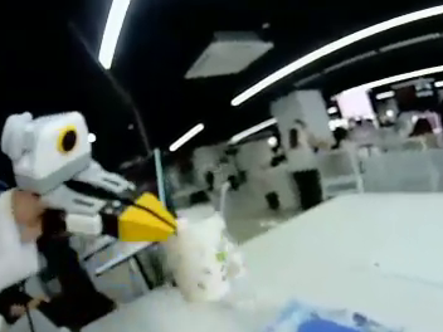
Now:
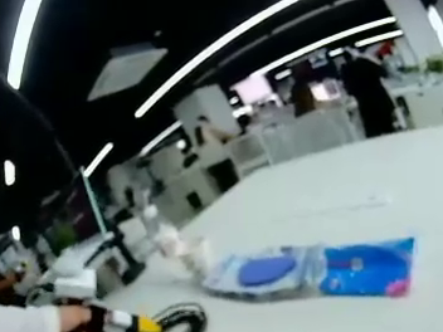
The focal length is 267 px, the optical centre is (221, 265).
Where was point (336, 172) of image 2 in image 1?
[431, 227]
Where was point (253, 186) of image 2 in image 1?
[334, 213]
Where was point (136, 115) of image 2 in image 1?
[232, 102]
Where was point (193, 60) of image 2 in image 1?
[297, 61]
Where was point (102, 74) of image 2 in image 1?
[203, 55]
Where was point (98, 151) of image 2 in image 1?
[188, 129]
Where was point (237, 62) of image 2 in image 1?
[341, 72]
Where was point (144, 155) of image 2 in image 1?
[233, 143]
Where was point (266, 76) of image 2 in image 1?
[368, 92]
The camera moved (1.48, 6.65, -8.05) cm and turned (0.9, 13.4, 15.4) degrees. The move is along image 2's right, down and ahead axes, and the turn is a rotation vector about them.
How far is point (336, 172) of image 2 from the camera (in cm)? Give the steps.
Same point in image 1: (431, 227)
Lens distortion: too large to triangulate
Depth by eye ≈ 69.3 cm
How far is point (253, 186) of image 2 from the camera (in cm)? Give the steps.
Same point in image 1: (334, 213)
Lens distortion: too large to triangulate
Depth by eye ≈ 102.1 cm
